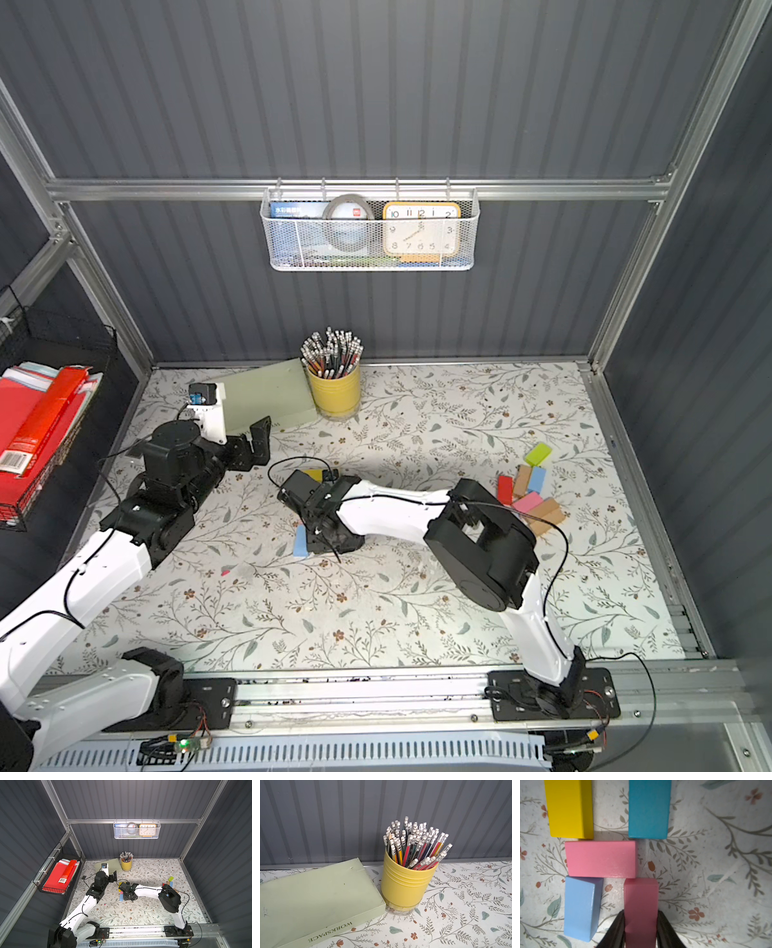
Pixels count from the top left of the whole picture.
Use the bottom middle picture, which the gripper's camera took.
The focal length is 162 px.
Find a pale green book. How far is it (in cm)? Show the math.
Location: (317, 900)
Edge pixels: (297, 874), (325, 940)
Apparent size = sqrt((325 - 297)**2 + (940 - 874)**2) = 72 px
Real size ~ 17.6 cm
Depth = focal length * real size / apparent size = 162 * 17.6 / 72 = 39.6 cm
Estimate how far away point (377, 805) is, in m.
0.460
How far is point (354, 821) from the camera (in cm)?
48.0
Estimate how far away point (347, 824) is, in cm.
48.3
